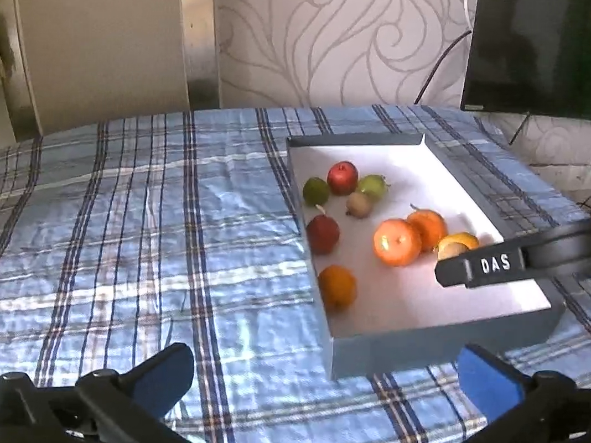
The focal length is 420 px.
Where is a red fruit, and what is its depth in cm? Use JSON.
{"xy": [322, 232], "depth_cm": 34.9}
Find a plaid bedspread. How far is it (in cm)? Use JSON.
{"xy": [61, 257], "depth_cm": 34.8}
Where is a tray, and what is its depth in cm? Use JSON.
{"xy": [418, 309], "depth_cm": 31.0}
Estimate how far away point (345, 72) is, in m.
0.730
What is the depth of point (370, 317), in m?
0.302
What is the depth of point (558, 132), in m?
0.927
